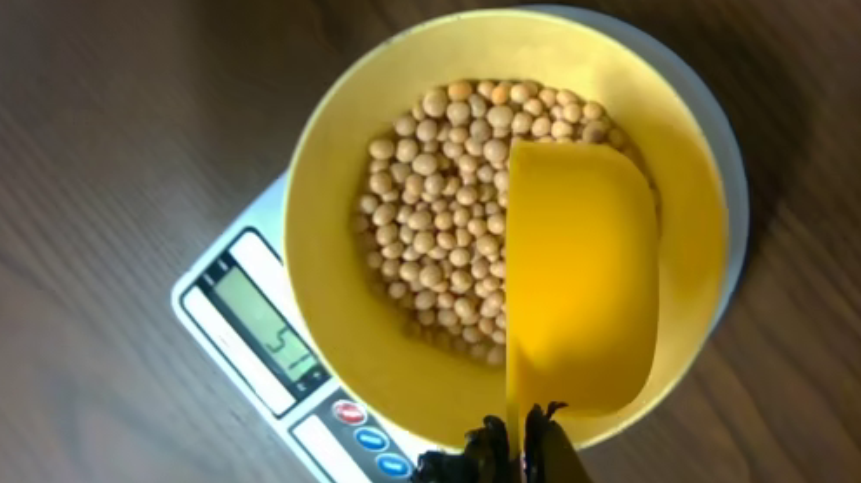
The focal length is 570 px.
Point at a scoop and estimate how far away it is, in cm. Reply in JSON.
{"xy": [581, 218], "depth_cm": 10.7}
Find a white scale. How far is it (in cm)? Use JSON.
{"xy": [233, 297], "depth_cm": 23.3}
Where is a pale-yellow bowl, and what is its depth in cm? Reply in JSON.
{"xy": [430, 391], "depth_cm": 17.7}
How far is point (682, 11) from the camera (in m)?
0.208
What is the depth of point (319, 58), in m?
0.229
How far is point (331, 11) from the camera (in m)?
0.225
